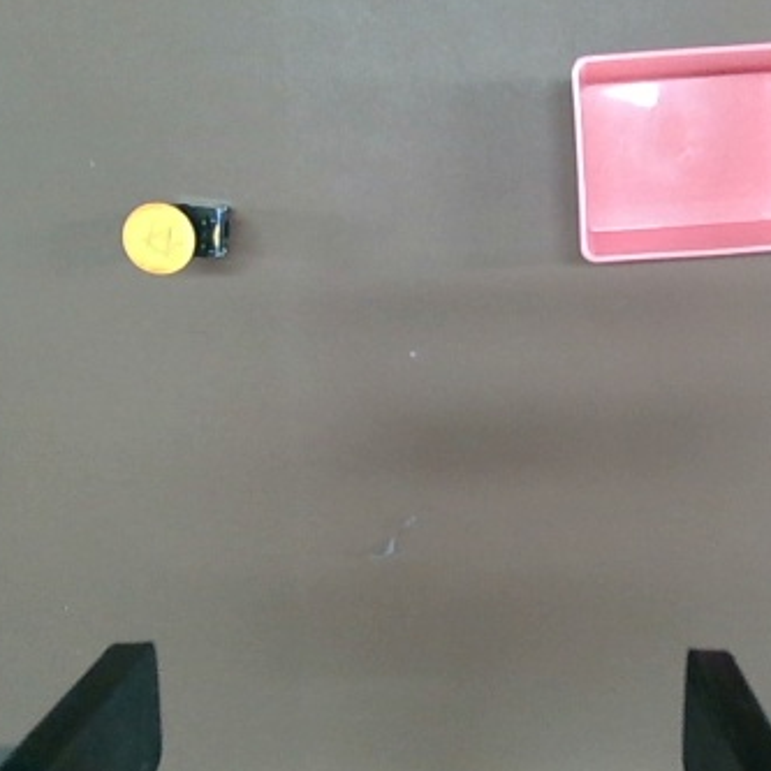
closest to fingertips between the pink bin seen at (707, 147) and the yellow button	the yellow button
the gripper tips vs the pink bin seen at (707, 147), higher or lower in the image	lower
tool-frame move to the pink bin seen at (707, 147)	right: 14.6 cm, up: 13.6 cm and forward: 39.6 cm
